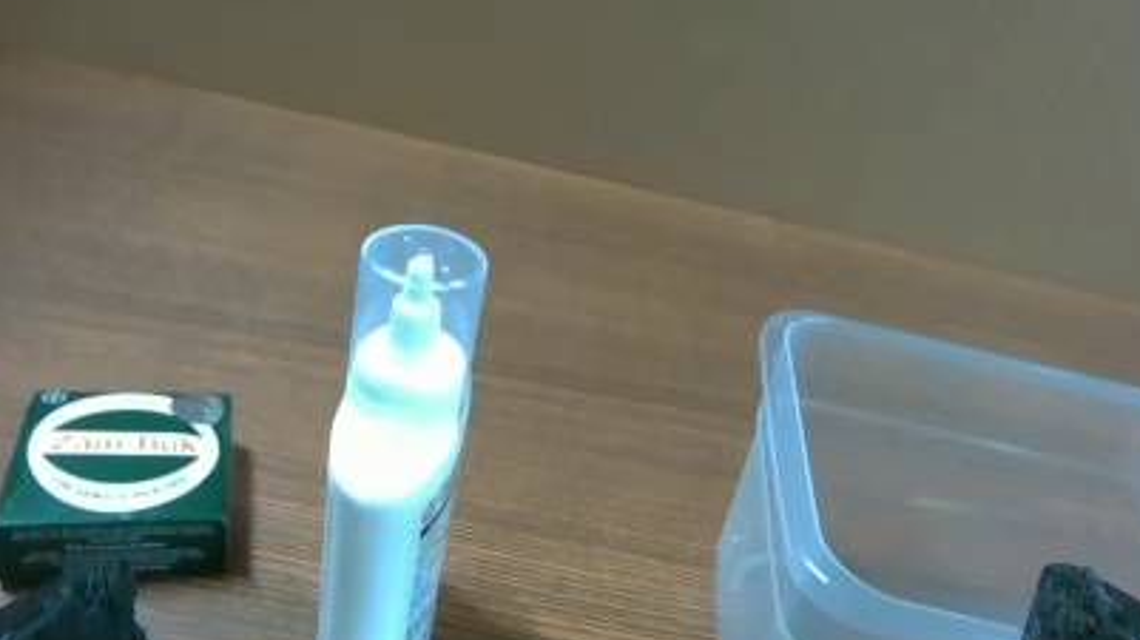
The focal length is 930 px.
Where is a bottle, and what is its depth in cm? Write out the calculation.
Location: (399, 422)
Edge pixels: (329, 463), (452, 483)
Apparent span = √((452 - 329)² + (483 - 463)²) = 125 px
Real span ≈ 2.9 cm
Depth = focal length × real span / apparent span = 930 × 2.9 / 125 = 21.6 cm
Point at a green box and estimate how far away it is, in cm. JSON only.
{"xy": [115, 493], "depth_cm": 27.6}
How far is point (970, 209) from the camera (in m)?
0.61
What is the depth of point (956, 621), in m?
0.20
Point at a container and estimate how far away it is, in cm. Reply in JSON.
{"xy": [956, 467], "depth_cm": 32.9}
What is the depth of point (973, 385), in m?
0.31
